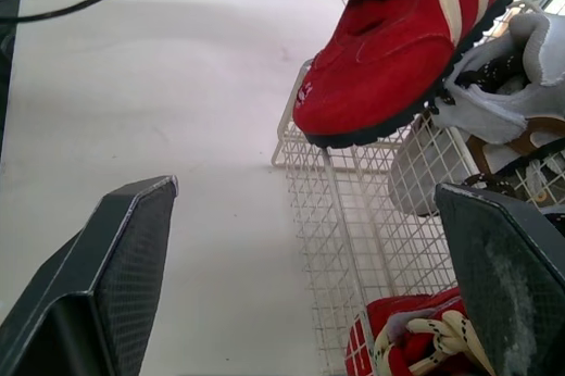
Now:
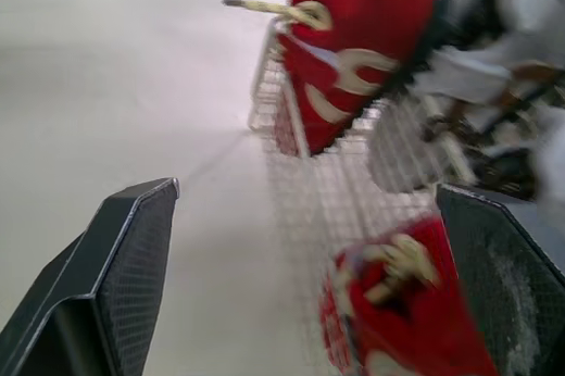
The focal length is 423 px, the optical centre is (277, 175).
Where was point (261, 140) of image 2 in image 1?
[284, 176]
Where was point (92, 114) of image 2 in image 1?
[117, 143]
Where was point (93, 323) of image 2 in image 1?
on the gripper
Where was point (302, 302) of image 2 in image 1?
[325, 350]
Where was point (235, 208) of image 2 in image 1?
[258, 246]
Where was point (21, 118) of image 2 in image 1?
[45, 146]
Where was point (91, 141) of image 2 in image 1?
[115, 172]
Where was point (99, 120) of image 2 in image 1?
[123, 149]
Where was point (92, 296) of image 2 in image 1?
on the gripper
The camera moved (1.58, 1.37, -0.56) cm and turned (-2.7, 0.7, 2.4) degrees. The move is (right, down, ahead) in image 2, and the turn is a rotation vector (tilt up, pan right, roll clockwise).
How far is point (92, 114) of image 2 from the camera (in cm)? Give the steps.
Match in image 1: (117, 143)
Lens distortion: small
With the camera's turn undone = (117, 143) rotated by (2.7, -0.7, -2.4) degrees = (109, 130)
Shift in x = 109 - 92 = 17 px
Pixels from centre = 109 - 277 = -168 px
Depth = (focal length * move right - pixels from centre * move ahead) / shift = (423 * 1.58 - (-168) * (-0.56)) / 17 = (668.34 - 94.08) / 17 = 574.26 / 17 = 33.8 cm
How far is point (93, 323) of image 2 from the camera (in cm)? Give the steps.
Match in image 1: it moves with the camera, so can't triangulate
Depth by eye ≈ 6.1 cm
